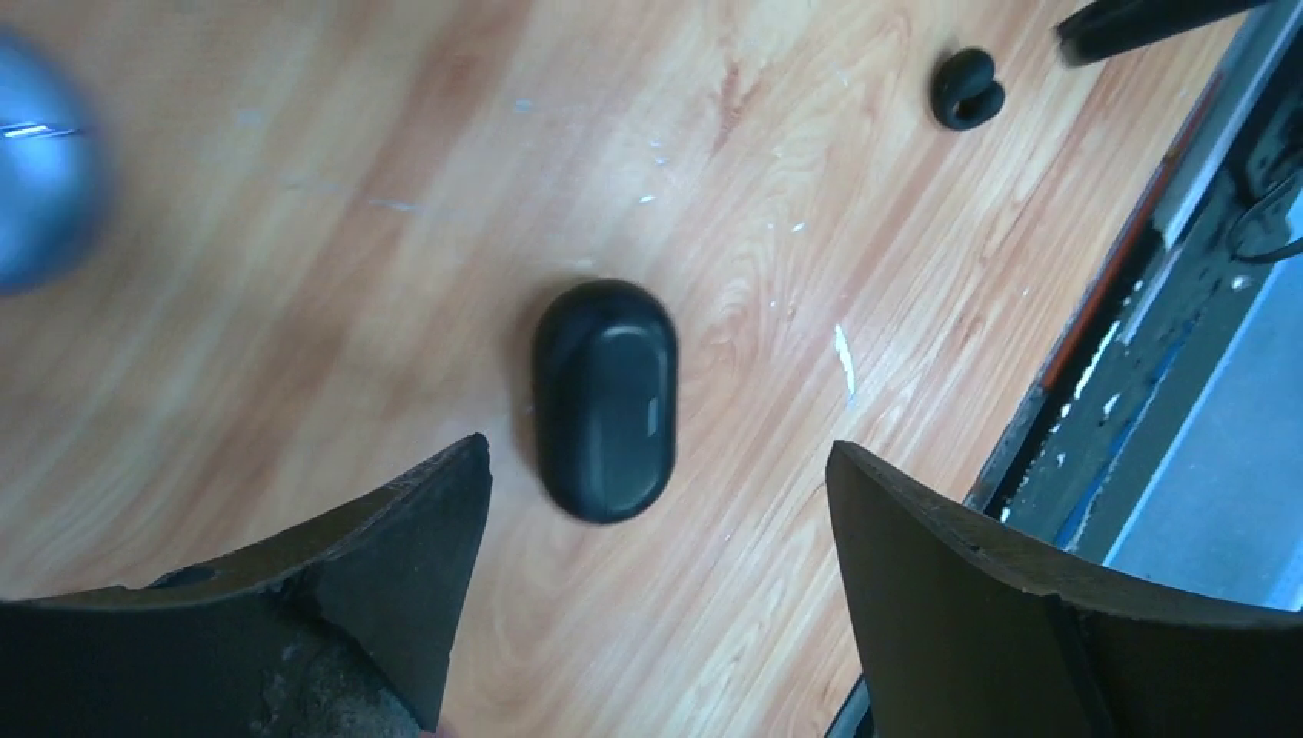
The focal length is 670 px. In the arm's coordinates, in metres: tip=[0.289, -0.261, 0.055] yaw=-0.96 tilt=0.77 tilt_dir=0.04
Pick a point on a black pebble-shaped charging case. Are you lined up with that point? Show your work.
Black pebble-shaped charging case: at (606, 400)
Where the gripper would land if lowered straight down: (617, 423)
Offset right in the image ≈ -0.003 m
Offset up in the image ≈ 0.007 m
Image right, in the arm's axes = (cos(yaw), sin(yaw)) = (cos(-0.96), sin(-0.96)) = (0.574, -0.819)
Image up, in the arm's axes = (-sin(yaw), cos(yaw)) = (0.819, 0.574)
Move = offset right × image right + offset up × image up = -0.003 × (0.574, -0.819) + 0.007 × (0.819, 0.574) = (0.004, 0.006) m
New position = tip + move = (0.289, -0.261) + (0.004, 0.006) = (0.293, -0.255) m
Distance to move = √(0.004² + 0.006²) = 0.007 m
Lined up (within 0.02 m)? 0.007 < 0.02, so yes
